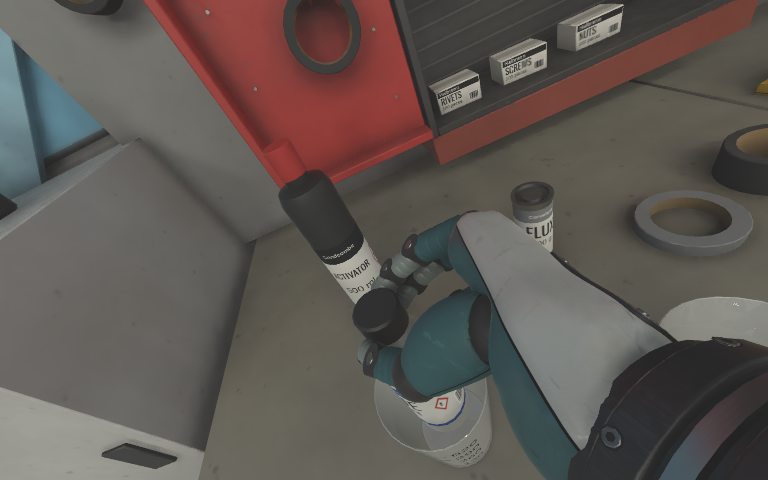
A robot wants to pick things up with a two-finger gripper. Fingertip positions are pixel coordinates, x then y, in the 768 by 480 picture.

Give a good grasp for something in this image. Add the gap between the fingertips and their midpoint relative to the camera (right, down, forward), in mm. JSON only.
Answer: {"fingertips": [[712, 229], [761, 238]], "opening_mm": 40, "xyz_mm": [432, -8, 357]}

